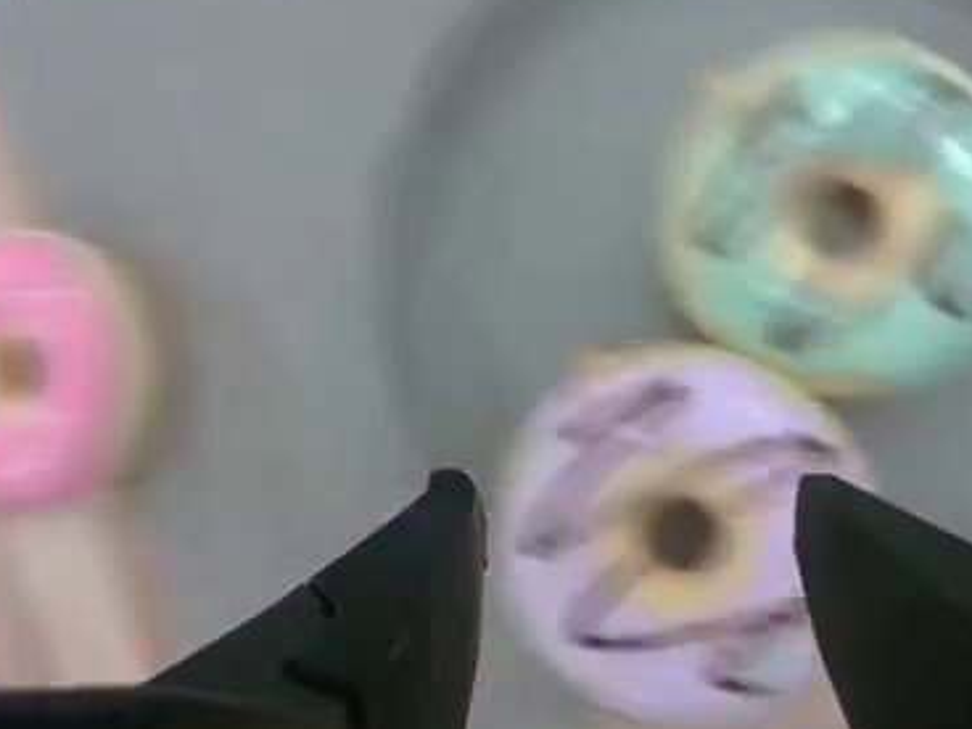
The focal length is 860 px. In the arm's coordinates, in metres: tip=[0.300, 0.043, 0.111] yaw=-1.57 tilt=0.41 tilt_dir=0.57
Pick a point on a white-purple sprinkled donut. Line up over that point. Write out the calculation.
White-purple sprinkled donut: pixel (677, 537)
Where the gripper would land: (689, 439)
Error right in the picture ≈ -0.002 m
Error up in the picture ≈ -0.021 m
Picture right, in the arm's axes = (cos(yaw), sin(yaw)) = (cos(-1.57), sin(-1.57)) = (0.001, -1.000)
Picture up, in the arm's axes = (-sin(yaw), cos(yaw)) = (1.000, 0.001)
Move = error right × picture right + error up × picture up = -0.002 × (0.001, -1.000) + (-0.021) × (1.000, 0.001) = (-0.021, 0.002) m
New position = tip + move = (0.300, 0.043) + (-0.021, 0.002) = (0.279, 0.045) m
Length of the move = √((-0.021)² + 0.002²) = 0.021 m
Already lined up (within 0.02 m)? 0.021 ≥ 0.02, so no
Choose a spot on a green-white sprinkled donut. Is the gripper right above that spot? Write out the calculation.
Green-white sprinkled donut: pixel (849, 212)
Where the gripper would land: (689, 439)
Error right in the picture ≈ 0.034 m
Error up in the picture ≈ 0.050 m
Picture right, in the arm's axes = (cos(yaw), sin(yaw)) = (cos(-1.57), sin(-1.57)) = (0.001, -1.000)
Picture up, in the arm's axes = (-sin(yaw), cos(yaw)) = (1.000, 0.001)
Move = error right × picture right + error up × picture up = 0.034 × (0.001, -1.000) + 0.050 × (1.000, 0.001) = (0.050, -0.034) m
New position = tip + move = (0.300, 0.043) + (0.050, -0.034) = (0.350, 0.009) m
Length of the move = √(0.050² + (-0.034)²) = 0.060 m
Lined up (within 0.02 m)? 0.060 ≥ 0.02, so no
